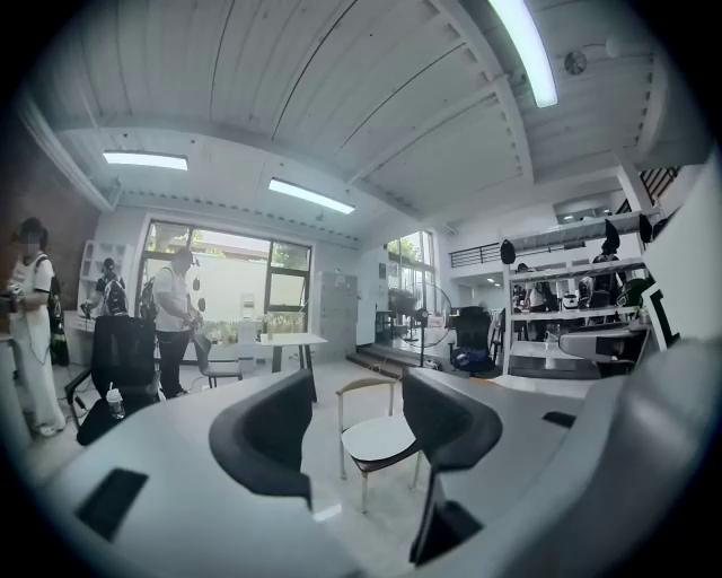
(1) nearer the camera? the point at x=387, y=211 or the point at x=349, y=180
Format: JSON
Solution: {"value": "point at x=349, y=180"}
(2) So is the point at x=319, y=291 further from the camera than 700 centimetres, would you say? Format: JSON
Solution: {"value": false}
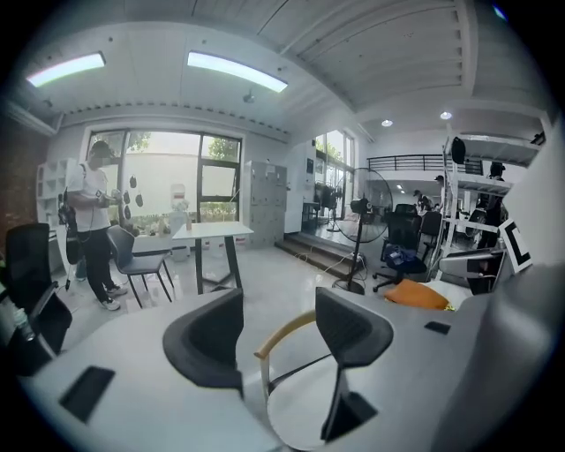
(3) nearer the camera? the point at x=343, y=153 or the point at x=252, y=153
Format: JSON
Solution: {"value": "point at x=252, y=153"}
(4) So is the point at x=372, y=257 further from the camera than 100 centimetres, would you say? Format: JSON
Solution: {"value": true}
